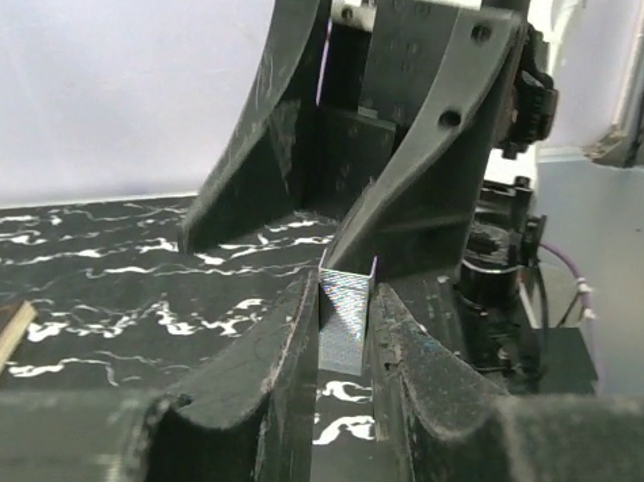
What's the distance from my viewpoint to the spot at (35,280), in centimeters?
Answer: 70.5
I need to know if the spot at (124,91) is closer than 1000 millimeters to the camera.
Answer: Yes
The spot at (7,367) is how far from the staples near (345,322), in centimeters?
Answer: 56.9
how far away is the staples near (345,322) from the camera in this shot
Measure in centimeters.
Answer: 14.5
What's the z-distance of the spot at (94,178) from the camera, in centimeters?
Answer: 86.2
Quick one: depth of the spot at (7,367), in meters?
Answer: 0.603
